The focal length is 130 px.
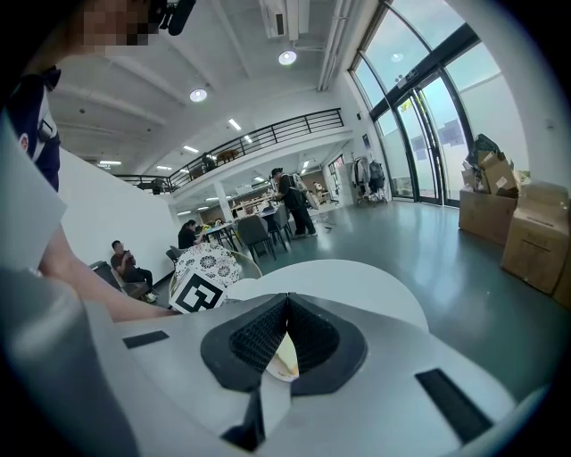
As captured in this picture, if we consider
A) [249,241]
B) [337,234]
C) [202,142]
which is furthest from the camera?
[202,142]

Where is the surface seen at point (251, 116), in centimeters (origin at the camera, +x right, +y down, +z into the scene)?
(-146.1, -458.2, 453.0)

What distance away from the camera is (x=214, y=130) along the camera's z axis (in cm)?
491.0

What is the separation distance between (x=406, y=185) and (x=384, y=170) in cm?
80.8

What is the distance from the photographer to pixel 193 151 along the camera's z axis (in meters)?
5.84

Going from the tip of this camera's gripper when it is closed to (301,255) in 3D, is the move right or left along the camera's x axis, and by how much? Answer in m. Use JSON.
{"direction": "right", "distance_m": 0.248}

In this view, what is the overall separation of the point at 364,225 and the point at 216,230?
3.10 m

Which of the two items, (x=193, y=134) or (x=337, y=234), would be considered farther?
(x=193, y=134)

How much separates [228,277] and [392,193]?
4.63 m

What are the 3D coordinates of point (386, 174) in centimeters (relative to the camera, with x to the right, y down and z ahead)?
(295.3, -157.9, 330.4)

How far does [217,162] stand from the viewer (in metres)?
4.86

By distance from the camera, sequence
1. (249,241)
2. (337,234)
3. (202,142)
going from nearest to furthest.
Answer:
(249,241) → (337,234) → (202,142)

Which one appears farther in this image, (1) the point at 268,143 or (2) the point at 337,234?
(1) the point at 268,143

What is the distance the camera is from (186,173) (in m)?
4.97

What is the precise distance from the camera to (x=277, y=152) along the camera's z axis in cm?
429.6

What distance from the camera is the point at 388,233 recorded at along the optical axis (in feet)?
6.31

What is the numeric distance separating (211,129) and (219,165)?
195.4cm

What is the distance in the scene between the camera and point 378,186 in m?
3.10

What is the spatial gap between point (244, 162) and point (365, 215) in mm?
4246

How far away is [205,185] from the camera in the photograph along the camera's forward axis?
4.67 metres

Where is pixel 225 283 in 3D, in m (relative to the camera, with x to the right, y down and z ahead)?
(-0.408, 0.369, 0.816)

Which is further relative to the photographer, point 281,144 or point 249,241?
point 281,144

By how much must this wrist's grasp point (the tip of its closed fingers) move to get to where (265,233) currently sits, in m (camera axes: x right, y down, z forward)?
(-0.304, 0.027, 1.844)

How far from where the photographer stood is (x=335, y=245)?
2.22 metres

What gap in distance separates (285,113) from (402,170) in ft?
14.45

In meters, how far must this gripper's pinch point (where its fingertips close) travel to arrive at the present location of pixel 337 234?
2.75

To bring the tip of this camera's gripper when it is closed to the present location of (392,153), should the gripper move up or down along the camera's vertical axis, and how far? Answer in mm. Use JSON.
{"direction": "up", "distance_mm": 2096}
